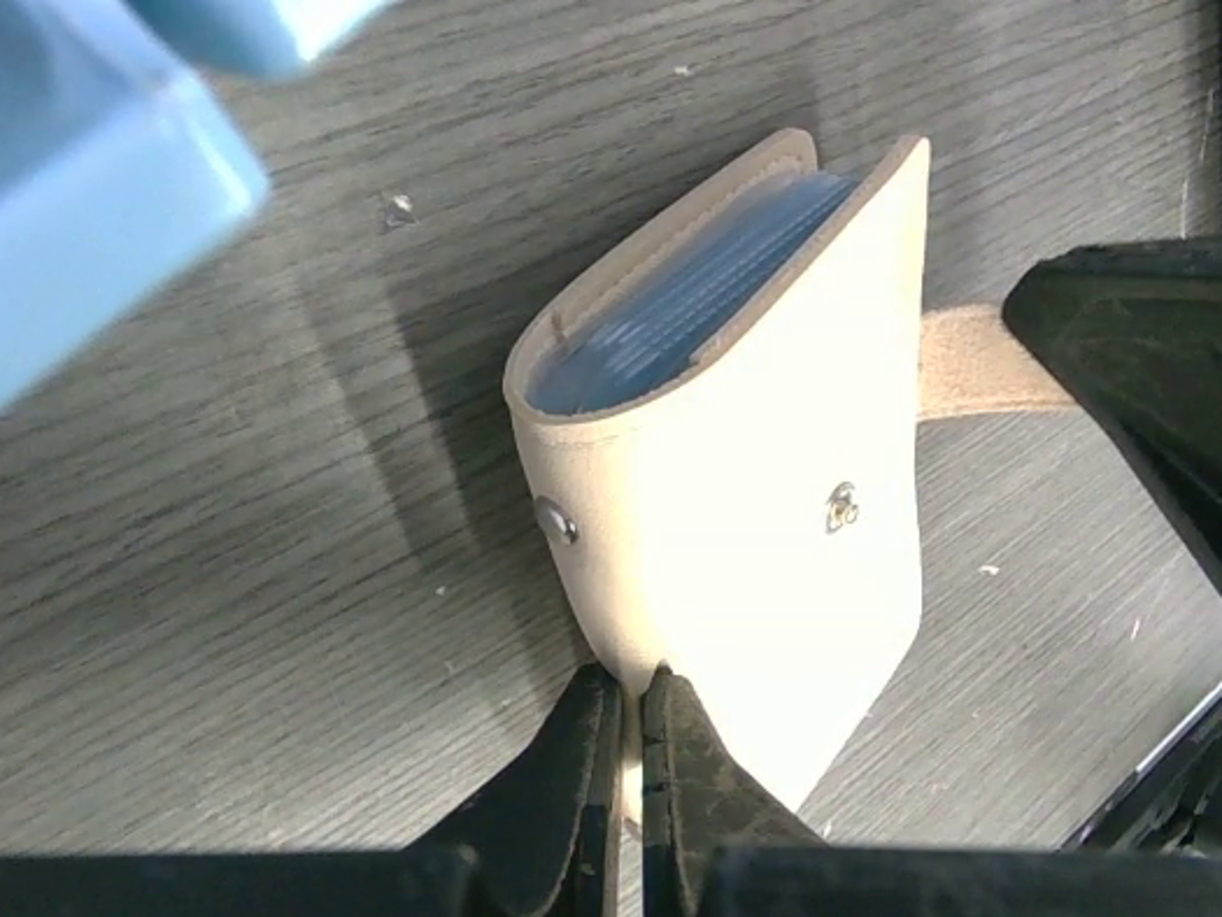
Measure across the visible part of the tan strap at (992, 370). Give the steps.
Actual size ≈ 1.9 cm
Edges: (987, 306), (996, 410)
Apparent size = √((996 − 987)² + (410 − 306)²) = 104 px
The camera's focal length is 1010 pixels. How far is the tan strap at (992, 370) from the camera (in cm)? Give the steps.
Distance from the camera = focal length × actual size ÷ apparent size = 1010 × 1.9 ÷ 104 = 18.5 cm
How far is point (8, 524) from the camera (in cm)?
10.3
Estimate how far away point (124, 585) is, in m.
0.113
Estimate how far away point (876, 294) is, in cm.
13.7
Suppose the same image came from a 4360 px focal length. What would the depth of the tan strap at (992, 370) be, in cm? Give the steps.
Distance from the camera = focal length × actual size ÷ apparent size = 4360 × 1.9 ÷ 104 = 79.7 cm
